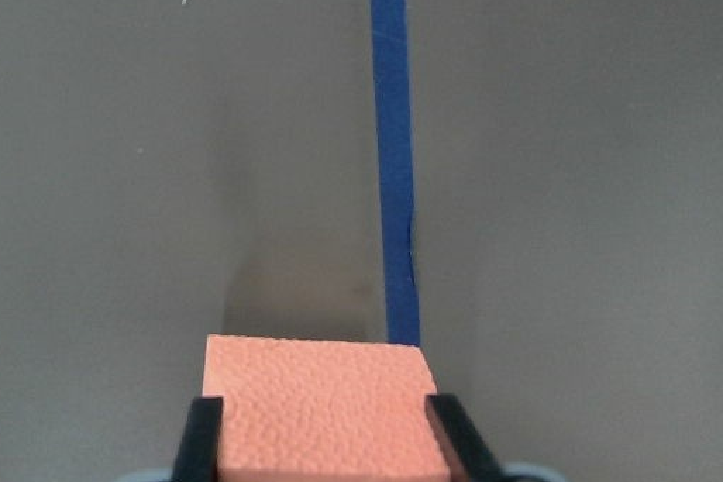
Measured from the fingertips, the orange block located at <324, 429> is 2 centimeters away.
